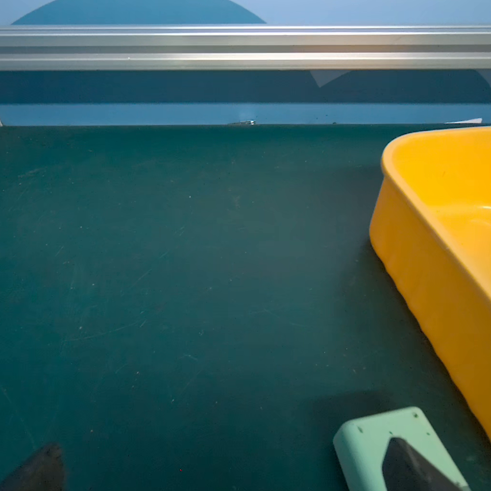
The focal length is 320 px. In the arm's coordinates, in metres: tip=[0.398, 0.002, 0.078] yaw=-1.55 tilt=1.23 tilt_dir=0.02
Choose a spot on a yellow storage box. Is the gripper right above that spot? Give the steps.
Yellow storage box: pixel (416, 268)
Spot straight below the gripper: (223, 490)
Gap right in the image ≈ 0.118 m
Gap up in the image ≈ 0.101 m
Image right, in the arm's axes = (cos(yaw), sin(yaw)) = (cos(-1.55), sin(-1.55)) = (0.021, -1.000)
Image up, in the arm's axes = (-sin(yaw), cos(yaw)) = (1.000, 0.021)
Move = gap right × image right + gap up × image up = 0.118 × (0.021, -1.000) + 0.101 × (1.000, 0.021) = (0.103, -0.116) m
Target = tip + move = (0.398, 0.002) + (0.103, -0.116) = (0.501, -0.114) m
Length of the move = √(0.103² + (-0.116)²) = 0.155 m
Lined up (within 0.02 m)? 0.155 ≥ 0.02, so no
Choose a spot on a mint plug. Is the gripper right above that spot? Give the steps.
Mint plug: pixel (365, 443)
Spot straight below the gripper: (223, 490)
Gap right in the image ≈ 0.063 m
Gap up in the image ≈ 0.013 m
Image right, in the arm's axes = (cos(yaw), sin(yaw)) = (cos(-1.55), sin(-1.55)) = (0.021, -1.000)
Image up, in the arm's axes = (-sin(yaw), cos(yaw)) = (1.000, 0.021)
Move = gap right × image right + gap up × image up = 0.063 × (0.021, -1.000) + 0.013 × (1.000, 0.021) = (0.014, -0.063) m
Target = tip + move = (0.398, 0.002) + (0.014, -0.063) = (0.412, -0.061) m
Length of the move = √(0.014² + (-0.063)²) = 0.065 m
Lined up (within 0.02 m)? 0.065 ≥ 0.02, so no
